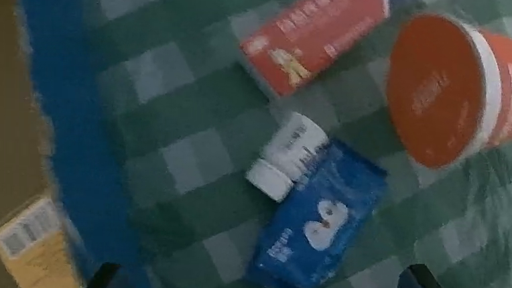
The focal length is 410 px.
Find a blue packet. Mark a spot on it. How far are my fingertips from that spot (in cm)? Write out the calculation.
Where the fingertips would meet: pixel (263, 260), depth ≈ 13.1 cm
Blue packet: pixel (319, 218), depth ≈ 22.4 cm
Ahead = object depth - fingertip depth = 22.4 - 13.1 = 9.3 cm
Right of the fingertips ≈ 3.1 cm
Down from the fingertips ≈ 0.1 cm
Straight-line distance = √(ahead² + right² + down²) = √(9.3² + 3.1² + 0.1²) = 9.8 cm
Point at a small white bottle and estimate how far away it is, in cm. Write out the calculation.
Position in the image: (297, 142)
Opposite edges: (260, 189), (313, 123)
Size in pixels = √((313 - 260)² + (189 - 123)²) = 85 px
True size ≈ 4.5 cm
Depth = focal length × true size / size in pixels = 410 × 4.5 / 85 = 21.7 cm
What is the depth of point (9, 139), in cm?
21.5
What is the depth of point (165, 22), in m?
0.239
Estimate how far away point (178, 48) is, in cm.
23.9
